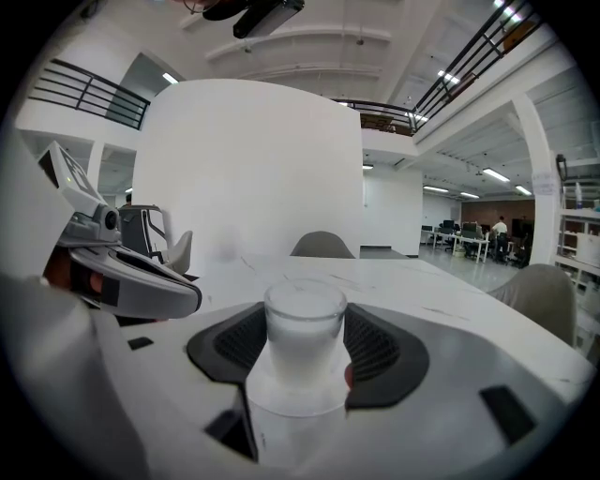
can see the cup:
Yes
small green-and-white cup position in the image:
No small green-and-white cup visible
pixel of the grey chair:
(322, 247)
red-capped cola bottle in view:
No
